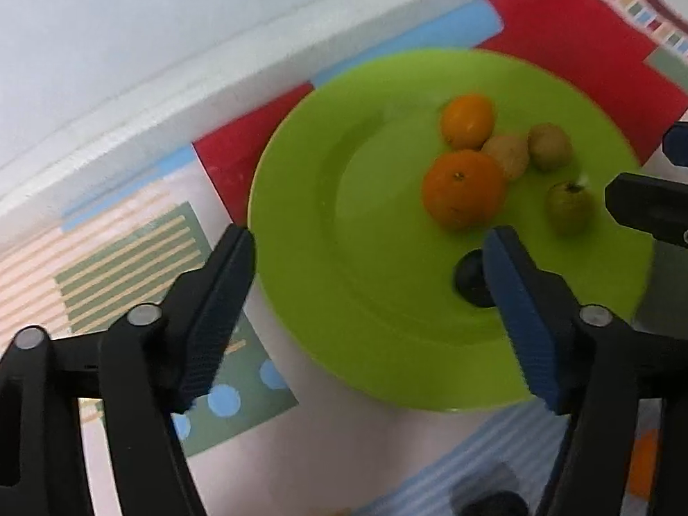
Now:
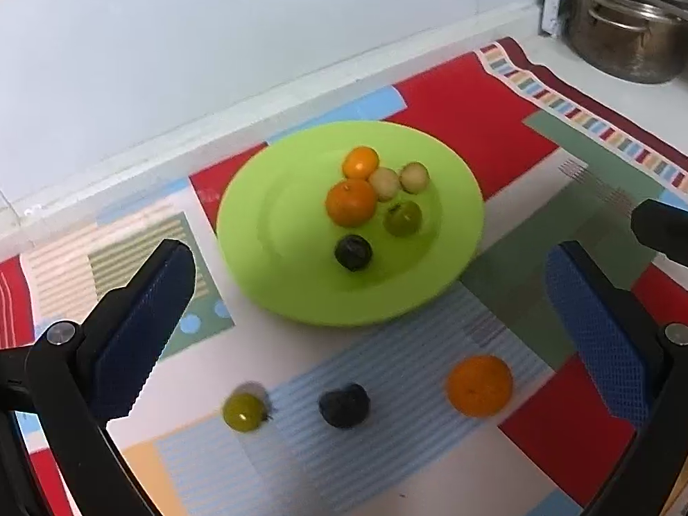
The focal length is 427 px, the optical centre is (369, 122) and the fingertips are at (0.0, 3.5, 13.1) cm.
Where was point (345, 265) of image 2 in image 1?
[468, 298]
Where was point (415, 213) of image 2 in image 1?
[587, 199]
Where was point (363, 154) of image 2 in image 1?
[474, 106]
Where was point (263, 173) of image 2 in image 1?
[314, 134]
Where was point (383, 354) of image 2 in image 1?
[537, 442]
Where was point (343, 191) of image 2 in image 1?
[453, 168]
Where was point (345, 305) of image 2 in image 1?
[467, 369]
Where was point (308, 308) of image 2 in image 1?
[408, 378]
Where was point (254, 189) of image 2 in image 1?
[304, 163]
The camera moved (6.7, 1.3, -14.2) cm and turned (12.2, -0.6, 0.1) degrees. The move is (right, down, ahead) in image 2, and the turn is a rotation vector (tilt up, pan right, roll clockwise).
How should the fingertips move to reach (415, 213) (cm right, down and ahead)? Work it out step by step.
Match in image 1: (587, 199)
Lens distortion: large, but it mostly cancels out here
Corrected for the turn = (587, 199) rotated by (-12.2, 0.6, -0.1) degrees = (607, 299)
Shift in x = 607 − 415 = 192 px
Pixels from centre = 607 − 369 = 238 px
Depth = (focal length × move right − pixels from centre × move ahead) / shift = (427 × 6.7 − 238 × (-14.2)) / 192 = (2860.9 − (-3379.6)) / 192 = 6240.5 / 192 = 32.5 cm
Right of the camera ≈ 3.5 cm
Down from the camera ≈ 7.1 cm
From the fingertips = (right, down, depth) − fingertips = (3.5, 7.1, 32.5) − (0.0, 3.5, 13.1) = (3.5, 3.6, 19.4) cm
Would the fingertips close on that exact spot? no
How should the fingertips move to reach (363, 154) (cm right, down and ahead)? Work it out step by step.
Match in image 1: (474, 106)
Lens distortion: small
Corrected for the turn = (474, 106) rotated by (-12.2, 0.6, -0.1) degrees = (480, 198)
Shift in x = 480 − 363 = 117 px
Pixels from centre = 480 − 369 = 111 px
Depth = (focal length × move right − pixels from centre × move ahead) / shift = (427 × 6.7 − 111 × (-14.2)) / 117 = (2860.9 − (-1576.2)) / 117 = 4437.1 / 117 = 37.9 cm
Right of the camera = (x − centre x) × depth / focal length = (363 − 369) × 37.9 / 427 = -0.5 cm
Down from the camera = (y − centre y) × depth / focal length = (154 − 122) × 37.9 / 427 = 2.8 cm
From the fingertips = (right, down, depth) − fingertips = (-0.5, 2.8, 37.9) − (0.0, 3.5, 13.1) = (-0.5, -0.7, 24.8) cm
Would the fingertips close on that exact spot? no
